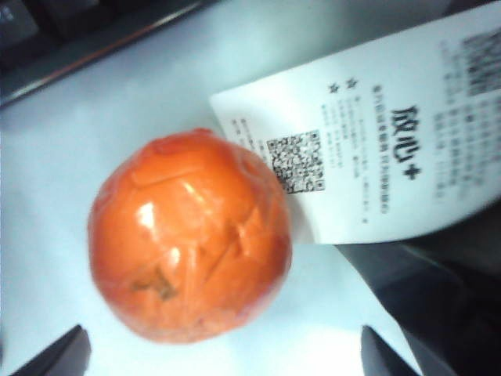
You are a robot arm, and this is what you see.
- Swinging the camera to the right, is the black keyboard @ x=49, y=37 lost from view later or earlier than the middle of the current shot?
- Earlier.
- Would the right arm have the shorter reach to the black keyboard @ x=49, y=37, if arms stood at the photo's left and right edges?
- No.
